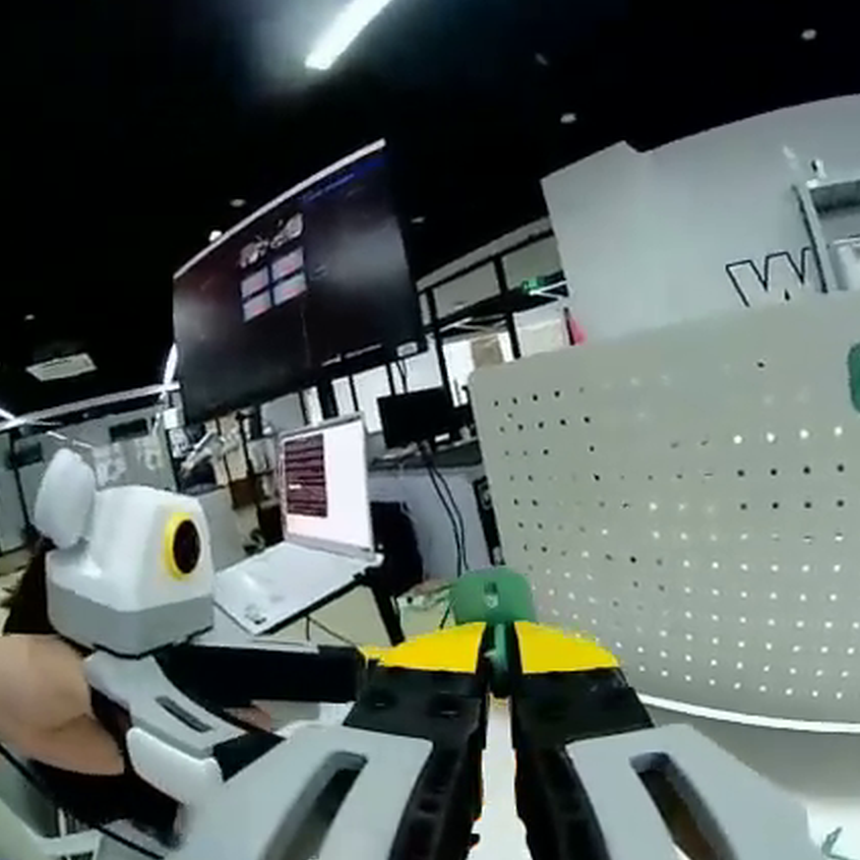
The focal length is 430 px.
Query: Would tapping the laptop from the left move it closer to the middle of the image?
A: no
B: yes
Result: B
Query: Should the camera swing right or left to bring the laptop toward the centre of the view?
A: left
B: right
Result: A
